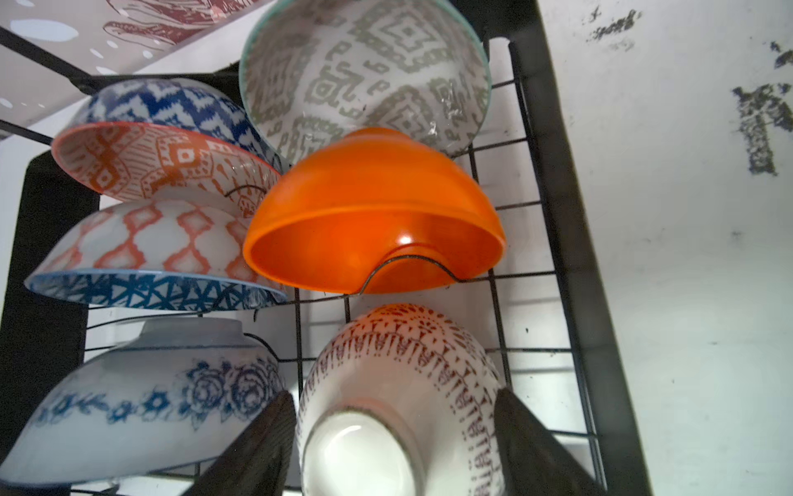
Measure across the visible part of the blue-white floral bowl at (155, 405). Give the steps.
Real span ~ 5.5 cm
Edges: (123, 346), (149, 470)
Span in the image = sqrt((149 - 123)**2 + (470 - 346)**2) = 127 px
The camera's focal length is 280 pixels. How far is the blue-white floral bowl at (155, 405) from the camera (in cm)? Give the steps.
Depth = focal length * real span / span in the image = 280 * 5.5 / 127 = 12.1 cm
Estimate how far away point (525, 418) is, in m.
0.07
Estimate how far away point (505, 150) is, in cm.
18.3
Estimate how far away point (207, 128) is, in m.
0.14
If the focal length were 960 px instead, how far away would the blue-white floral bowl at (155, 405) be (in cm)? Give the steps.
Depth = focal length * real span / span in the image = 960 * 5.5 / 127 = 41.6 cm
